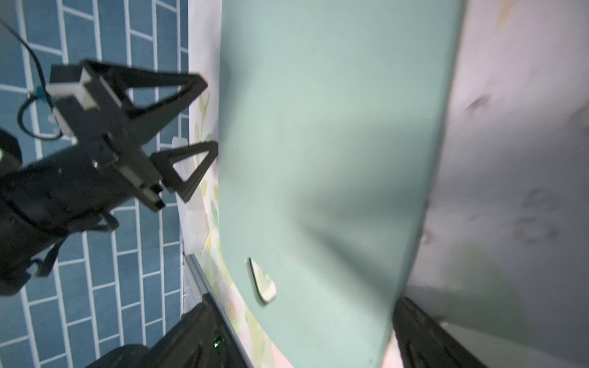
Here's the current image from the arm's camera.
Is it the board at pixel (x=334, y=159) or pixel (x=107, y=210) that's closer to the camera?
Of the board at pixel (x=334, y=159) and pixel (x=107, y=210), nearest the camera position is the board at pixel (x=334, y=159).
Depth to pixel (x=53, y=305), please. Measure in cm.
The distance between the camera and pixel (x=53, y=305) comes out to 42.2 centimeters.
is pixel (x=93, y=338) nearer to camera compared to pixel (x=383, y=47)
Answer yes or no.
no
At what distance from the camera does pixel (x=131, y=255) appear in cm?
Pixel (x=131, y=255) appears at a camera distance of 47.7 centimeters.
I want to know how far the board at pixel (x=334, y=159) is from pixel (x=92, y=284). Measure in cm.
Pixel (x=92, y=284) lies at a distance from the board at pixel (x=334, y=159) of about 61.3 centimeters.
